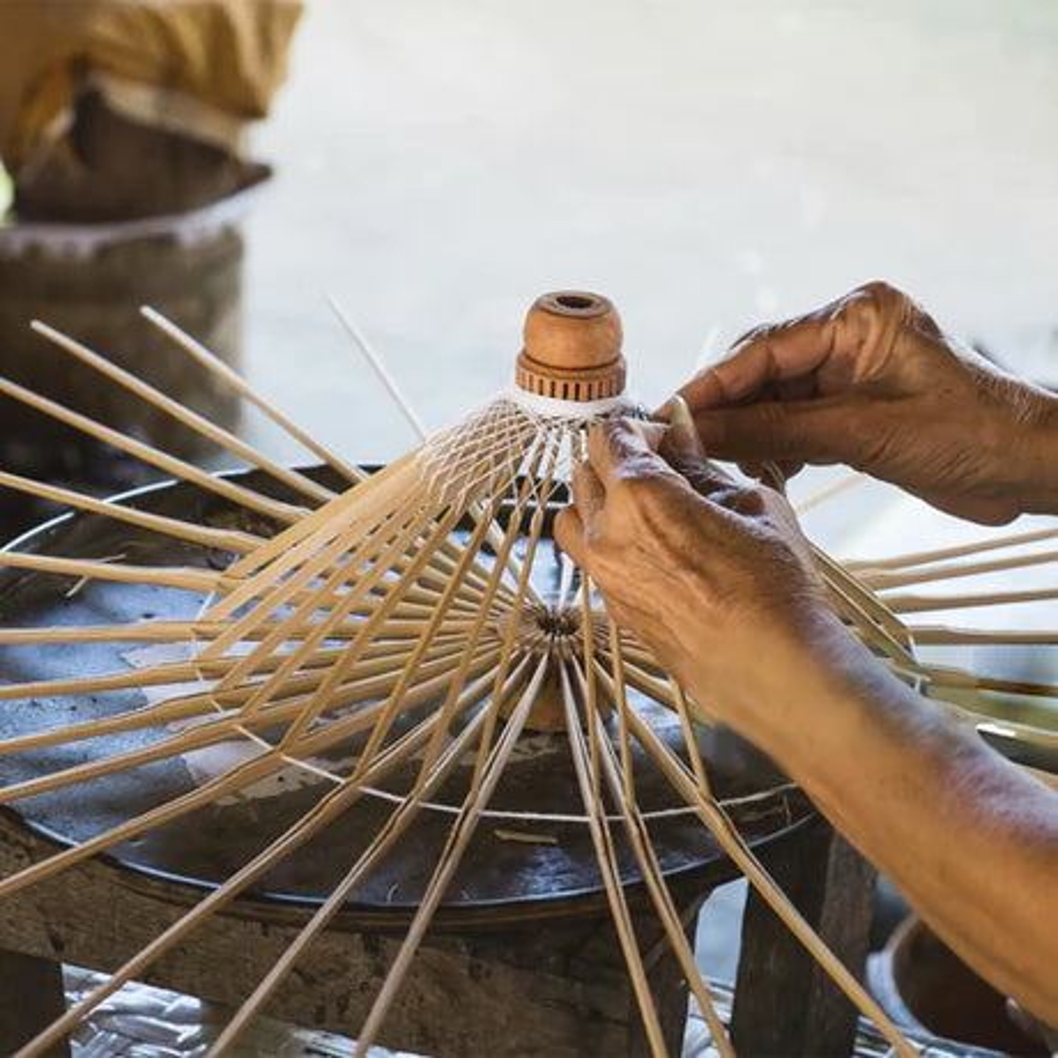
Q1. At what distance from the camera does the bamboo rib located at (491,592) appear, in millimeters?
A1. Its depth is about 1201 mm.

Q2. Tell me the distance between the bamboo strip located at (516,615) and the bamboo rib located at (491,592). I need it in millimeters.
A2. roughly 21 mm

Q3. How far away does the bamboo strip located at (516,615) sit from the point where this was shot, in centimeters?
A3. 118.7 cm from the camera.

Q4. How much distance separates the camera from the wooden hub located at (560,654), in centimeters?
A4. It's about 130.5 cm away.

